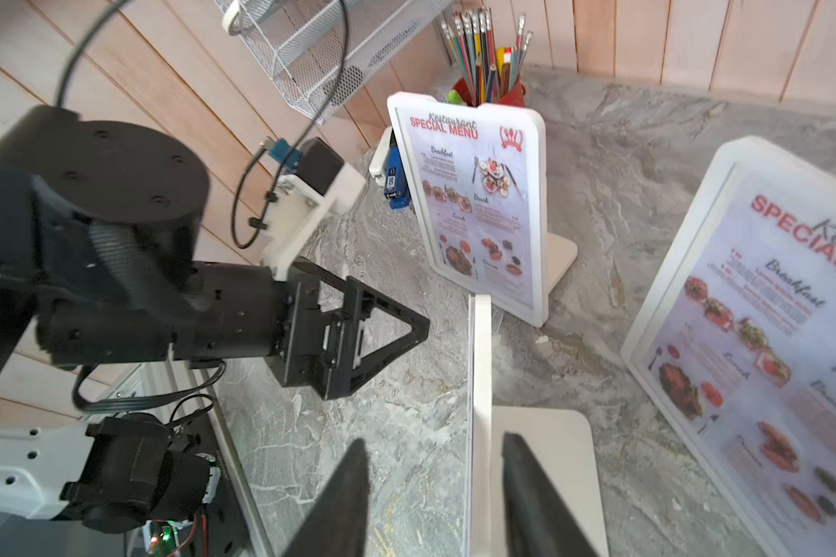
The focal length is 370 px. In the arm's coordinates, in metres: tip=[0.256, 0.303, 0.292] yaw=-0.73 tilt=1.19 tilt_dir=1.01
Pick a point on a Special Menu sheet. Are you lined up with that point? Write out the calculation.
Special Menu sheet: at (814, 364)
Spot straight below the gripper: (577, 539)
Error right in the picture: about 0.145 m
Error up in the picture: about 0.057 m
Picture right, in the arm's axes = (cos(yaw), sin(yaw)) = (cos(-0.73), sin(-0.73)) = (0.745, -0.667)
Picture up, in the arm's axes = (-sin(yaw), cos(yaw)) = (0.667, 0.745)
Move = error right * picture right + error up * picture up = 0.145 * (0.745, -0.667) + 0.057 * (0.667, 0.745) = (0.146, -0.054) m
Goal = tip + move = (0.256, 0.303) + (0.146, -0.054) = (0.402, 0.249) m
Length of the move = sqrt(0.146^2 + (-0.054)^2) = 0.156 m
Lined up (within 0.02 m)? 0.156 >= 0.02, so no
